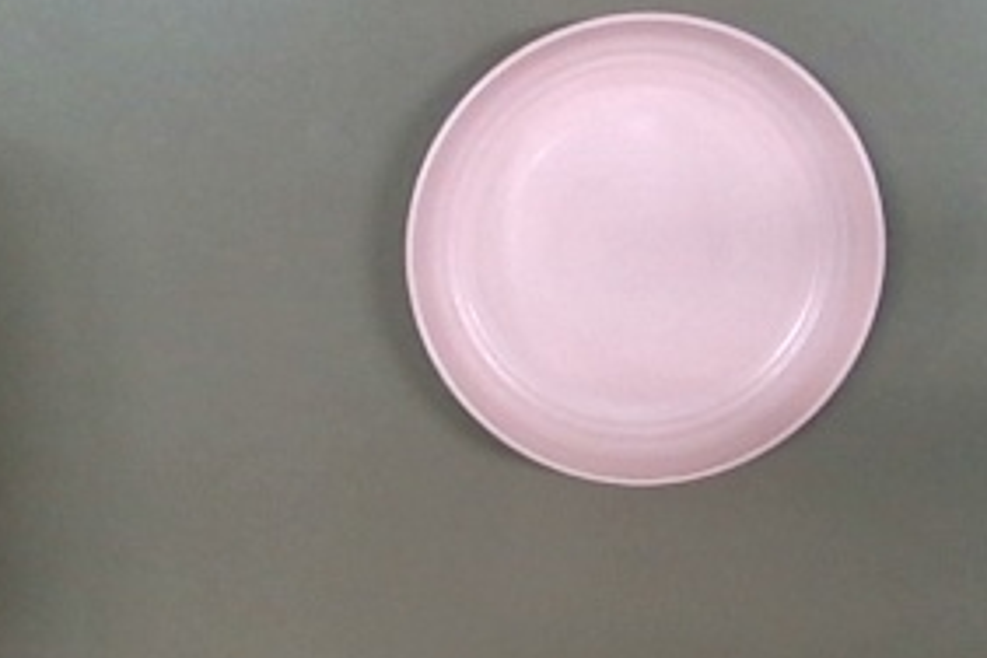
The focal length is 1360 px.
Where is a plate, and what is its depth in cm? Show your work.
Pixel: (645, 215)
Edges: (407, 250), (883, 250)
Apparent size = 883 - 407 = 476 px
True size ~ 20.0 cm
Distance from the camera = focal length * true size / apparent size = 1360 * 20.0 / 476 = 57.1 cm
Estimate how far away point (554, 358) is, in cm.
59.5
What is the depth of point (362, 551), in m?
0.61
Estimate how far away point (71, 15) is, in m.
0.57
